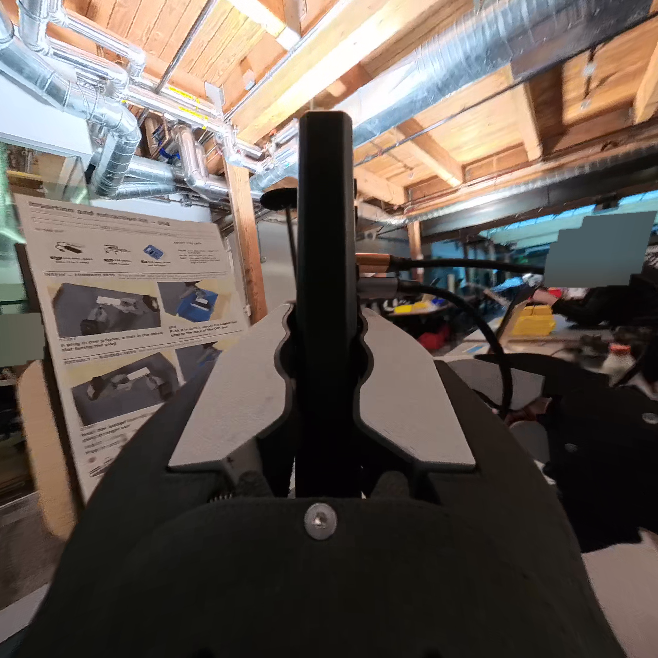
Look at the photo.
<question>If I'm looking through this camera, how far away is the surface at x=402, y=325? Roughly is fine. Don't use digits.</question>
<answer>four hundred ninety-seven centimetres</answer>
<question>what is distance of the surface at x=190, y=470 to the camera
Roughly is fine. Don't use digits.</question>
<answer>six centimetres</answer>
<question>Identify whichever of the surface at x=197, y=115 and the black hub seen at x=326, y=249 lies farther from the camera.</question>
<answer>the surface at x=197, y=115</answer>
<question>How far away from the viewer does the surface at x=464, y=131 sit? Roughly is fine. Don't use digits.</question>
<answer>four hundred thirty-three centimetres</answer>
